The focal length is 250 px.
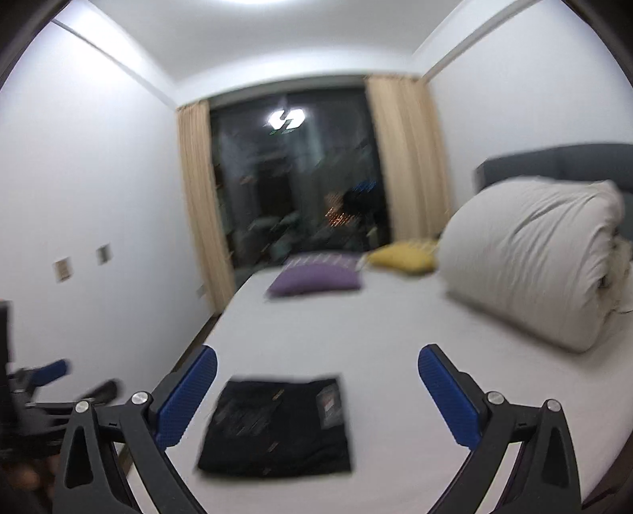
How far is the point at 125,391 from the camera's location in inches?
40.83

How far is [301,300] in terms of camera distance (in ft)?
3.393

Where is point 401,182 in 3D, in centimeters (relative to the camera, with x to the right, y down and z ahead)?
(111.9, -100.6, 305.4)

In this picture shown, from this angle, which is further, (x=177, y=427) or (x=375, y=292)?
(x=375, y=292)

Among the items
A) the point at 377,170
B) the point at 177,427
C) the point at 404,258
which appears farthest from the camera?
the point at 377,170

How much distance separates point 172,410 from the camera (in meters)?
0.066

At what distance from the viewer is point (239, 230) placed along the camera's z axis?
3445 mm

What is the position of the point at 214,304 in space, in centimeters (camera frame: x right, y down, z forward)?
(-125.4, 56.7, 281.1)

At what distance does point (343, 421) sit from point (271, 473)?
0.156 m

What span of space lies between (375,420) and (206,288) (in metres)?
2.777

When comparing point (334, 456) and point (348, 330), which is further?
point (348, 330)

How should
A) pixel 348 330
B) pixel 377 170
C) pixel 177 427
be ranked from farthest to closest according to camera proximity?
pixel 377 170, pixel 348 330, pixel 177 427

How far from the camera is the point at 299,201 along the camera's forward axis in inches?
137.53

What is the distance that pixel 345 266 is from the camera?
1.135 metres

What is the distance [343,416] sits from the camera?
361 mm

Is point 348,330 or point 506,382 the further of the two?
point 348,330

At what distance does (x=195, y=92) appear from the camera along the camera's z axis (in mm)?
2213

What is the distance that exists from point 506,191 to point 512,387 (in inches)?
20.24

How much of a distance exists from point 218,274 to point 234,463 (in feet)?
8.825

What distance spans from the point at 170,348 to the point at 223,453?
1888 millimetres

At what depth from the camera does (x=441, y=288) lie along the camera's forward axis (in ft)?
2.928

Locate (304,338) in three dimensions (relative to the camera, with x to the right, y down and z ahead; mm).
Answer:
(-37, 246, 715)

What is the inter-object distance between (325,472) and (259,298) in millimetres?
969
